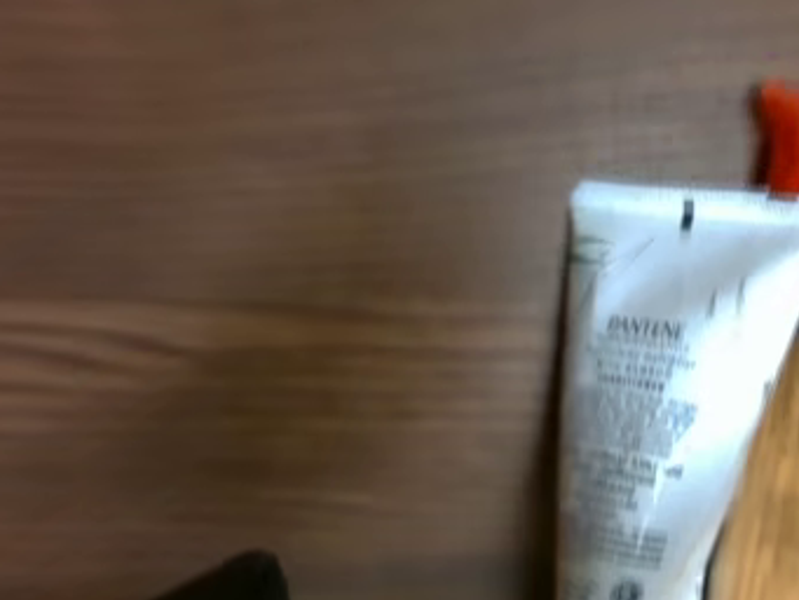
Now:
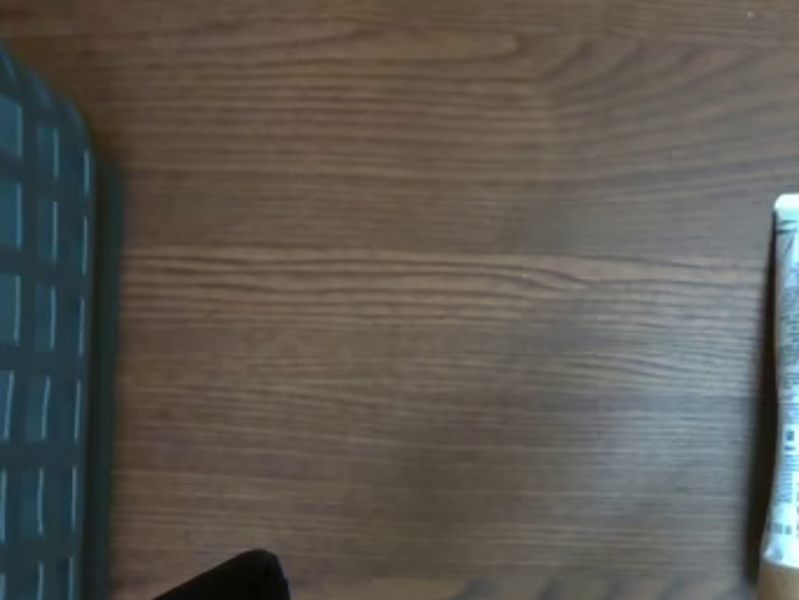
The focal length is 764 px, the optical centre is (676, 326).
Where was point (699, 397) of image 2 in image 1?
[423, 561]
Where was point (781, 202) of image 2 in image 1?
[581, 196]
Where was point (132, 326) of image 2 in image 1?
out of view
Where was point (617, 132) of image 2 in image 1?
[250, 43]
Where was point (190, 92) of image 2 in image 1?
out of view
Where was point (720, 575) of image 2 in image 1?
out of view
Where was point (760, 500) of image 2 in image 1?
out of view
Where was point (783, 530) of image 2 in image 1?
out of view
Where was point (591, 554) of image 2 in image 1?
out of view
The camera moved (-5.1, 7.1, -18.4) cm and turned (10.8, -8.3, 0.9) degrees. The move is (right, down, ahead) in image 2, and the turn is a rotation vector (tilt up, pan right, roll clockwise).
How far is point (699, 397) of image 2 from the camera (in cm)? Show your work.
Match in image 1: (423, 561)
Lens distortion: small
With the camera's turn undone = (423, 561) rotated by (-10.8, 8.3, -0.9) degrees = (531, 721)
Shift in y = 721 - 397 = 324 px
Pixels from centre = 721 - 326 = 395 px
Depth = (focal length × move down - pixels from centre × move ahead) / shift = (764 × 7.1 - 395 × (-18.4)) / 324 = (5424.4 - (-7268)) / 324 = 12692.4 / 324 = 39.2 cm
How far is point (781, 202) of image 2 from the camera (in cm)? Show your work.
Match in image 1: (581, 196)
Lens distortion: small
With the camera's turn undone = (581, 196) rotated by (-10.8, 8.3, -0.9) degrees = (692, 343)
Shift in y = 343 - 202 = 141 px
Pixels from centre = 343 - 326 = 17 px
Depth = (focal length × move down - pixels from centre × move ahead) / shift = (764 × 7.1 - 17 × (-18.4)) / 141 = (5424.4 - (-312.8)) / 141 = 5737.2 / 141 = 40.7 cm
